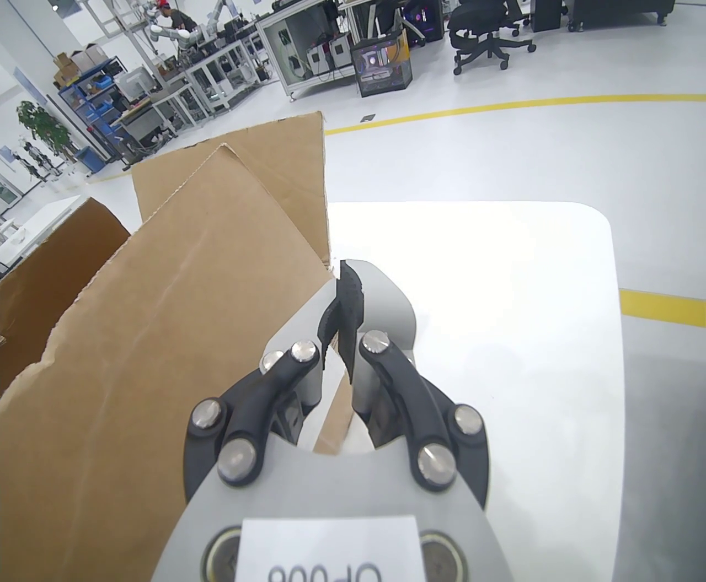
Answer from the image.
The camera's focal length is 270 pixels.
[INFO] estimated 3D distance, the brown cardboard box located at (166,331) to the spot at (440,157): 181cm
[INFO] depth at the brown cardboard box located at (166,331): 12cm
[INFO] distance from camera to the spot at (504,69): 200cm
[INFO] the spot at (265,106) depth: 366cm
